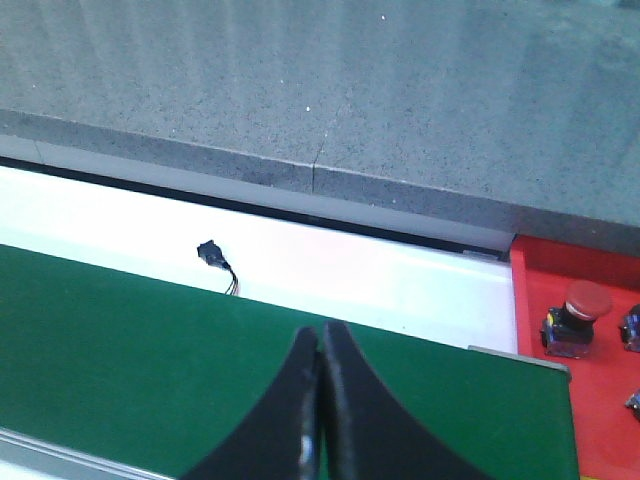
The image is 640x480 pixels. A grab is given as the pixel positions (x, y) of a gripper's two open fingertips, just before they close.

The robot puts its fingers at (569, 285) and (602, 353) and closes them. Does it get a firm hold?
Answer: Yes

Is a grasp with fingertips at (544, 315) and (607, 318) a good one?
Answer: Yes

